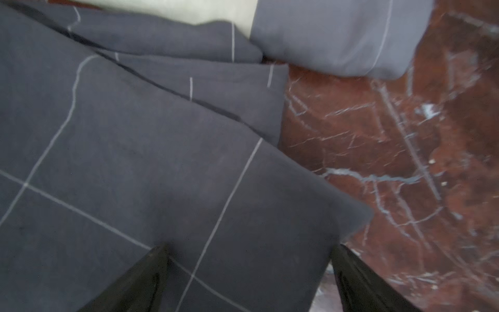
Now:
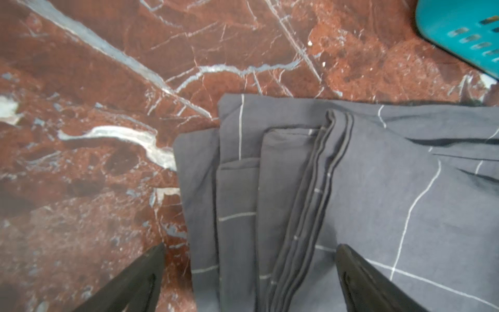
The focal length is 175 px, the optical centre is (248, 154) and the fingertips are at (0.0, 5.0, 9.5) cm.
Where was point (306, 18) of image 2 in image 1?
[431, 137]
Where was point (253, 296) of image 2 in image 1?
out of view
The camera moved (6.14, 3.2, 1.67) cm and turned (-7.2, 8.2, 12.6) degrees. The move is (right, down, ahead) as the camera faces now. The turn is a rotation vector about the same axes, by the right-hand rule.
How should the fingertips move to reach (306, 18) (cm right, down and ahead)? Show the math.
Same point in image 1: (431, 137)
Lens distortion: small
With the camera's turn undone = (431, 137) rotated by (7.2, -8.2, -12.6) degrees = (381, 84)
Shift in x = 381 - 306 = 75 px
Pixels from centre = 381 - 248 = 133 px
Depth = (focal length · move right - pixels from centre · move ahead) / shift = (175 · 6.14 - 133 · 1.67) / 75 = (1074.5 - 222.11) / 75 = 852.39 / 75 = 11.4 cm
Right of the camera ≈ 3.8 cm
Down from the camera ≈ -8.4 cm
Offset = (right, down, depth) - fingertips = (3.8, -8.4, 11.4) - (0.0, 5.0, 9.5) = (3.8, -13.4, 1.9) cm
Would the fingertips close on that exact spot? no
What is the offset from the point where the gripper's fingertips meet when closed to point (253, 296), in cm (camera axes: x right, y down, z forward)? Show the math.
Same point in image 1: out of view, so can't triangulate
Estimated depth ≈ 10.0 cm
Right of the camera ≈ 0.3 cm
Down from the camera ≈ 7.6 cm
Offset = (right, down, depth) - fingertips = (0.3, 7.6, 10.0) - (0.0, 5.0, 9.5) = (0.3, 2.6, 0.5) cm
Would the fingertips close on that exact spot? no
